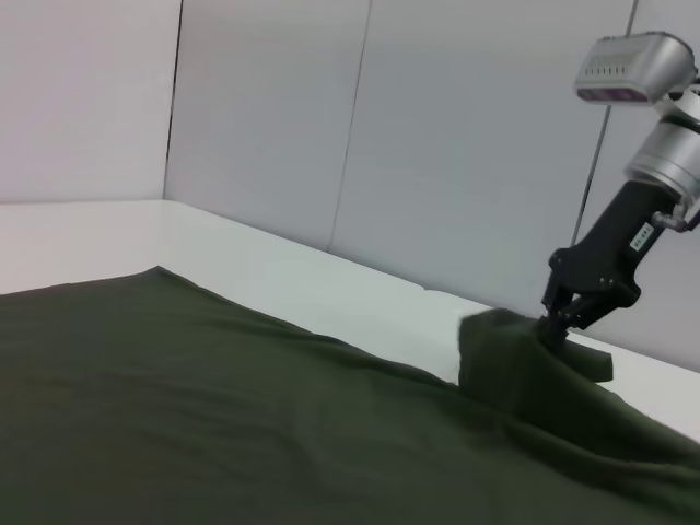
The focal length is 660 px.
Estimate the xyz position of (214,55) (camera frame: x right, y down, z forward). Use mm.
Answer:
(-231, -385, 1212)

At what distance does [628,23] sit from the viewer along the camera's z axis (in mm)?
830

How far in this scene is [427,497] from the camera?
45.9cm

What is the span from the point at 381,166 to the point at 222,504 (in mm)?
711

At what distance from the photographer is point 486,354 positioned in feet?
2.040

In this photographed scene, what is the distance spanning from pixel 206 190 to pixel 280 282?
0.434 meters

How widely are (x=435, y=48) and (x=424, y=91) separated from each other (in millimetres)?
61

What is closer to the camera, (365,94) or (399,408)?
(399,408)

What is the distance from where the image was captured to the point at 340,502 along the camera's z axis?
0.436 m

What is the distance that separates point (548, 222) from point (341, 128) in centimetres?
36.5

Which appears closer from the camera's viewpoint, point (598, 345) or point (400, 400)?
point (400, 400)

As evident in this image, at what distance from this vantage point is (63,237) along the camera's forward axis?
927mm

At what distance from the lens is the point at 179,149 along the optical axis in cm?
128.1

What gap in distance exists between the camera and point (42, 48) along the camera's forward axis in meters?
1.038

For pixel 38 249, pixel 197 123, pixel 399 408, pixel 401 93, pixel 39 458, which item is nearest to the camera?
pixel 39 458

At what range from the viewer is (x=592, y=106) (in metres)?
0.859

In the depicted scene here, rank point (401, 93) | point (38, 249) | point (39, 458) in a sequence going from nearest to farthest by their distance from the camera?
point (39, 458)
point (38, 249)
point (401, 93)

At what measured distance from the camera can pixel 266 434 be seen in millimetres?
503

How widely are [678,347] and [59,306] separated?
735 millimetres

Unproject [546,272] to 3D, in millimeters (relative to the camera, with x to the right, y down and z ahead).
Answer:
(280, 7, 921)

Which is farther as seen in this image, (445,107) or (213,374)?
(445,107)

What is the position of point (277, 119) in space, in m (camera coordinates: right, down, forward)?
(-0.113, -0.255, 1.148)

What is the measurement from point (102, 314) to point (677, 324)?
68.7cm
